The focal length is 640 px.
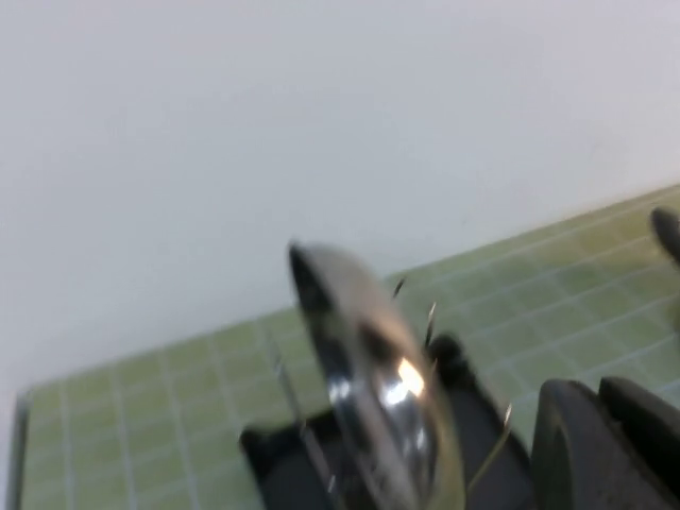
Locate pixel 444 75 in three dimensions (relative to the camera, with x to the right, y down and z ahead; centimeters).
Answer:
(9.4, -16.2, 55.6)

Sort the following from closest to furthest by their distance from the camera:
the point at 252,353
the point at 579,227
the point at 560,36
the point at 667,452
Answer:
the point at 667,452 → the point at 560,36 → the point at 252,353 → the point at 579,227

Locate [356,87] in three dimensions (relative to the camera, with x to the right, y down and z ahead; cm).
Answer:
(1.7, -14.7, 53.7)

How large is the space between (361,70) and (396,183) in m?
0.124

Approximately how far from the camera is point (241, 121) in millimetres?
525

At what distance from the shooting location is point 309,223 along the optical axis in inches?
24.07

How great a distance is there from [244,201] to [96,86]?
15.5 cm

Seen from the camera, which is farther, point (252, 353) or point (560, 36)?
point (252, 353)

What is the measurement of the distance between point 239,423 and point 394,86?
1.067 ft

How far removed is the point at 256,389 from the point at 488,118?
13.11 inches

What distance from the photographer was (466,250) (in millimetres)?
708

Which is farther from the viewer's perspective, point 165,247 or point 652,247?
point 652,247

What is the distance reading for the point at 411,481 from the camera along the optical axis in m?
0.336

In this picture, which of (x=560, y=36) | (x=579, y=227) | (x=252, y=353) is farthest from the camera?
(x=579, y=227)

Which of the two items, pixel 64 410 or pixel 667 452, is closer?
pixel 667 452

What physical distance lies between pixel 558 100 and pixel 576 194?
0.133 meters

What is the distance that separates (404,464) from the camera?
334mm

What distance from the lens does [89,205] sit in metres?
0.530

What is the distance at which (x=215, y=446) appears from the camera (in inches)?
22.01

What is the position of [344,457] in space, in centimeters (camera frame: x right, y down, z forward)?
(0.7, 16.1, 53.5)

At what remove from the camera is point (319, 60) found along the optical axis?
512 mm

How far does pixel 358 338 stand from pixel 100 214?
29.4cm

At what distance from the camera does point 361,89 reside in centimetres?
54.0
